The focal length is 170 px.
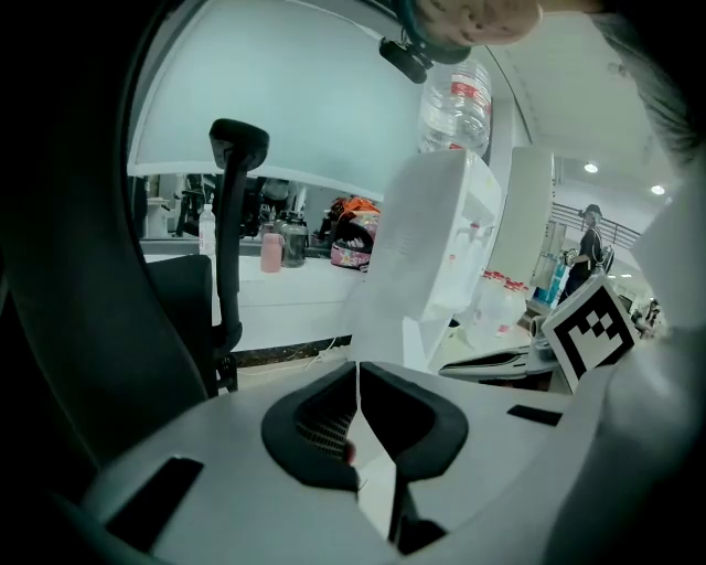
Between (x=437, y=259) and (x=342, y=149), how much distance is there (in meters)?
0.766

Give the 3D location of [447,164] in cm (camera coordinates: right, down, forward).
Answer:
(21.7, -27.1, 31.2)

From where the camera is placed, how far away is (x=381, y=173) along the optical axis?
2.884 ft

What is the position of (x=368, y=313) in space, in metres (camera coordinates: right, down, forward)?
(0.054, 0.119, 0.593)

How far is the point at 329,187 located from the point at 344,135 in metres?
0.293

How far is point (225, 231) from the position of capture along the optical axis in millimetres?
193

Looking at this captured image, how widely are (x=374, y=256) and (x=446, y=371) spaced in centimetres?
44.8

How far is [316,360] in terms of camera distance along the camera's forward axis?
0.678 metres

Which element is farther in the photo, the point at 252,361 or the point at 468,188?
the point at 252,361

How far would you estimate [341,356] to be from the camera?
2.314 ft

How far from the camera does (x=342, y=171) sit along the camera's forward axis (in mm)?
774

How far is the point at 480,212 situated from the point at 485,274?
1.013 m

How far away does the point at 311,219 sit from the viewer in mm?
881

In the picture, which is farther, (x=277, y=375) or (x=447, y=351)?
(x=447, y=351)

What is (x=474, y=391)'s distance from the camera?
2.37 inches

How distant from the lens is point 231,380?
9.48 inches

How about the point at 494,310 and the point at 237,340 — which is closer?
the point at 237,340
